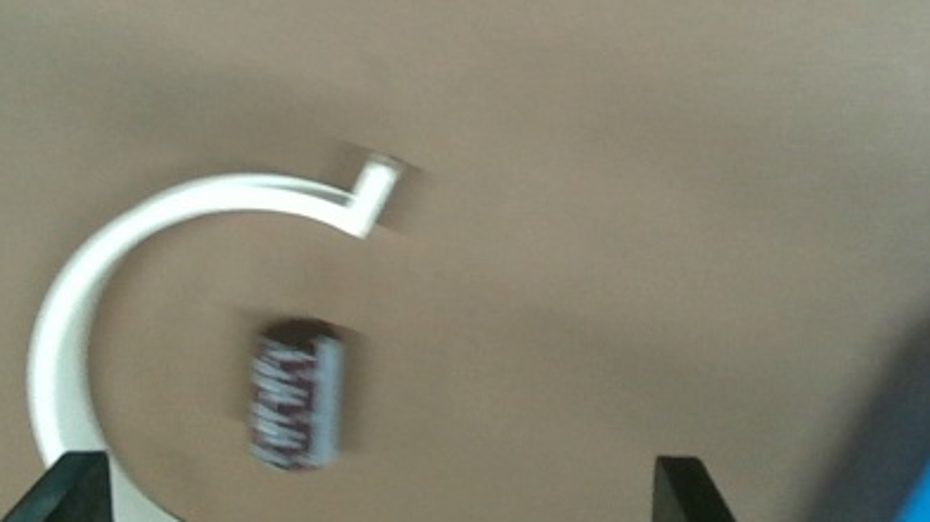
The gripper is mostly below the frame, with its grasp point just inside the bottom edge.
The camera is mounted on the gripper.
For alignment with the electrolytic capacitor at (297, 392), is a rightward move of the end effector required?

no

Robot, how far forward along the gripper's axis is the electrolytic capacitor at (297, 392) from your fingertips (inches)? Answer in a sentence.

Looking down the gripper's axis, the fingertips are behind the electrolytic capacitor at (297, 392) by 5.9 in.

